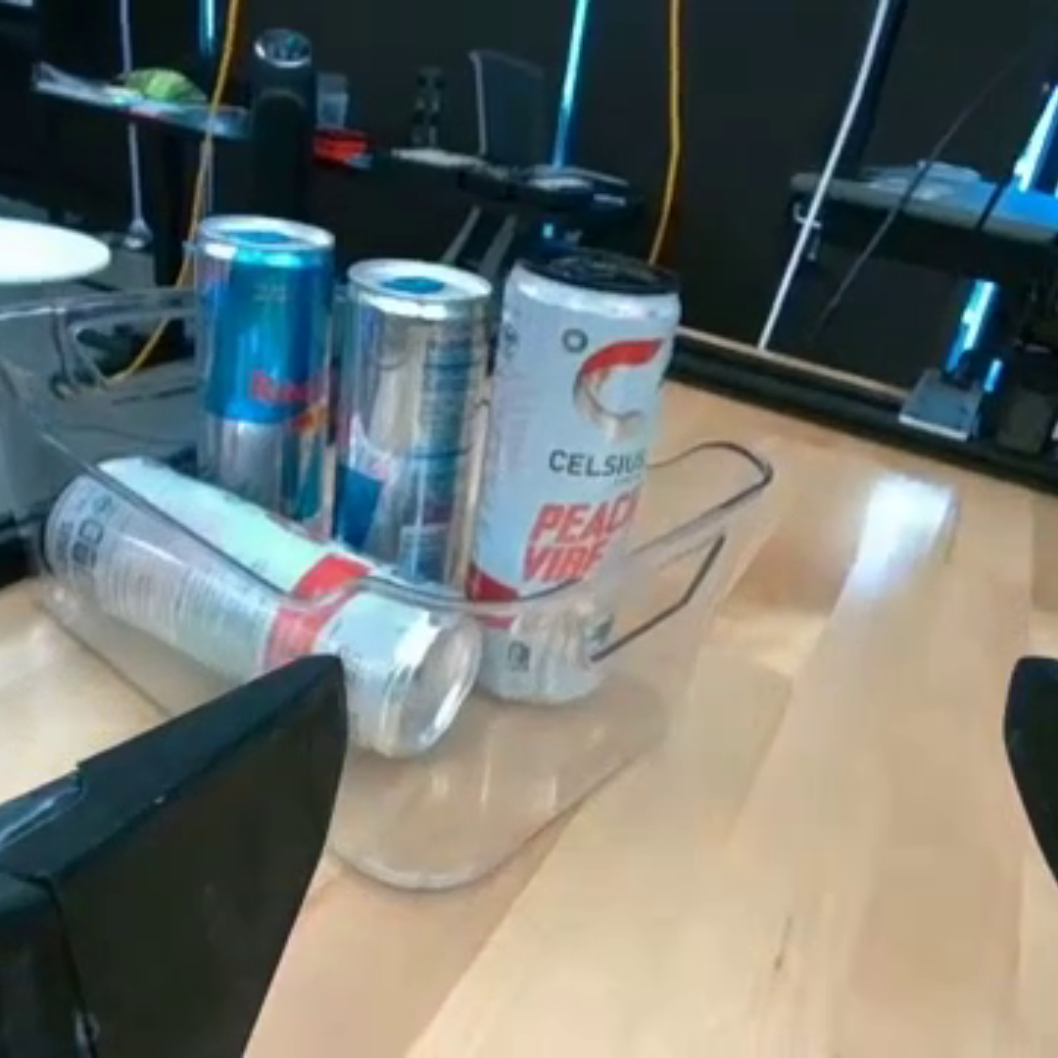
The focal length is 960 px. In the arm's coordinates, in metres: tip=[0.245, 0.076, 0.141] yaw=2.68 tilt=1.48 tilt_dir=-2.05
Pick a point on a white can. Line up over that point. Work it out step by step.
White can: at (124, 556)
Going straight down, the gripper lands: below the image
Error right in the image ≈ -0.149 m
Error up in the image ≈ 0.203 m
Image right, in the arm's axes = (cos(yaw), sin(yaw)) = (cos(2.68), sin(2.68)) = (-0.895, 0.445)
Image up, in the arm's axes = (-sin(yaw), cos(yaw)) = (-0.445, -0.895)
Move = error right × image right + error up × image up = -0.149 × (-0.895, 0.445) + 0.203 × (-0.445, -0.895) = (0.043, -0.248) m
New position = tip + move = (0.245, 0.076) + (0.043, -0.248) = (0.288, -0.172) m
Distance to move = √(0.043² + (-0.248)²) = 0.252 m
Already lined up (within 0.02 m)? 0.252 ≥ 0.02, so no
